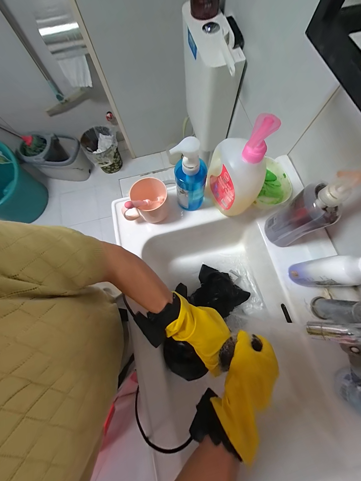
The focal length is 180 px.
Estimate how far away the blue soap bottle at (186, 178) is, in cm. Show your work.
Edges: (184, 138), (196, 210)
Physical size ≈ 16.3 cm
Size in the image = √((196 − 184)² + (210 − 138)²) = 73 px
Distance = focal length × physical size ÷ size in the image = 180 × 16.3 ÷ 73 = 40.2 cm
